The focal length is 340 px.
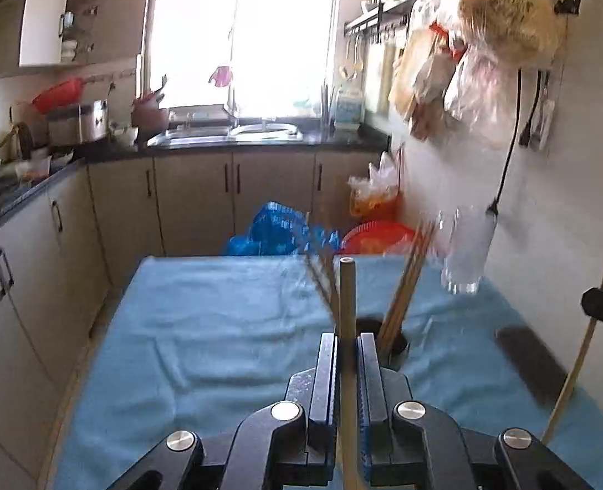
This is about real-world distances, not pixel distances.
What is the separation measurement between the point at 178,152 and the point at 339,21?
1.20 metres

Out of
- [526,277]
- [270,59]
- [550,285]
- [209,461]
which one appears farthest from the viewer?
[270,59]

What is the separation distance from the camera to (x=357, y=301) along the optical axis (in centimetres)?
57.4

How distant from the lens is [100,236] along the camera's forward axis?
1541mm

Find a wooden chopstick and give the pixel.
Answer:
(348,307)

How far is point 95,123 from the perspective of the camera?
52.14 inches

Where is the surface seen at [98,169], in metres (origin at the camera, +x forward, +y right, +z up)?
(1.387, -0.975, 0.355)

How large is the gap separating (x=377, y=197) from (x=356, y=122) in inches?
28.15

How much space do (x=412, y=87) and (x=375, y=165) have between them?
54.9cm

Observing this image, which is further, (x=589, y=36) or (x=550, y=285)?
(x=550, y=285)

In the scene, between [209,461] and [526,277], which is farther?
[526,277]

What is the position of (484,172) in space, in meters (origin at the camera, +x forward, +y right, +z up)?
(0.819, 0.491, 0.203)

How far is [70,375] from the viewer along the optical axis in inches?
43.82

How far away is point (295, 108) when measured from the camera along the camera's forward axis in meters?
1.98

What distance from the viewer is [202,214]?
1.56 metres

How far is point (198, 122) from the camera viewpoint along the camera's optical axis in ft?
6.12

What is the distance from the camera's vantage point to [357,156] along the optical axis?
59.93 inches

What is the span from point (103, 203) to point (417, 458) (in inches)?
68.59
